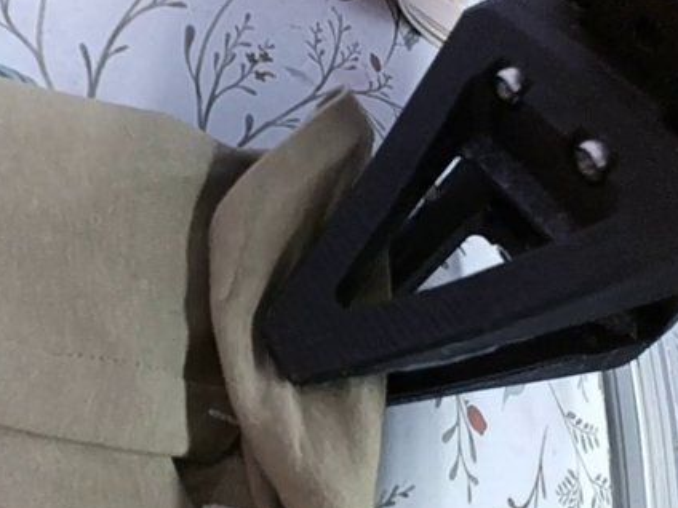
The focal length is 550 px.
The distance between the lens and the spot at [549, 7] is 0.09 meters.
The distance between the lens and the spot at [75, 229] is 0.09 meters.
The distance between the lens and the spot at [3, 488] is 0.06 meters.
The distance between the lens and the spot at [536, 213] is 0.10 meters.
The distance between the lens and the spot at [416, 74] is 0.21 meters.
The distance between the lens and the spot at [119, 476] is 0.08 meters.
